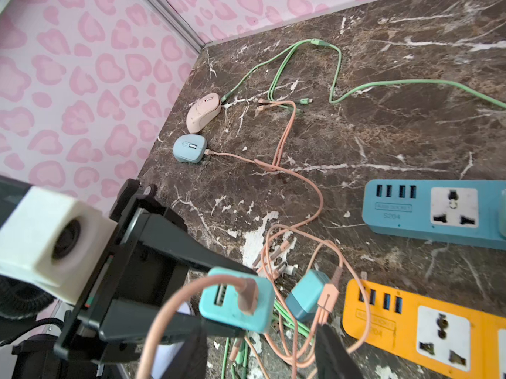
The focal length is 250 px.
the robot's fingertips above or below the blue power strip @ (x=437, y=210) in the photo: below
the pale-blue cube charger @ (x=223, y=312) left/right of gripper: left
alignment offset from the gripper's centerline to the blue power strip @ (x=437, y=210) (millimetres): right: 165 / down: 48
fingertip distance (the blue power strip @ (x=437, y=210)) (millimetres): 216
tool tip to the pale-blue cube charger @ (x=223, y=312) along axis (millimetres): 27
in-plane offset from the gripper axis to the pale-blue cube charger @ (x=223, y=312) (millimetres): left: 20 / down: 39
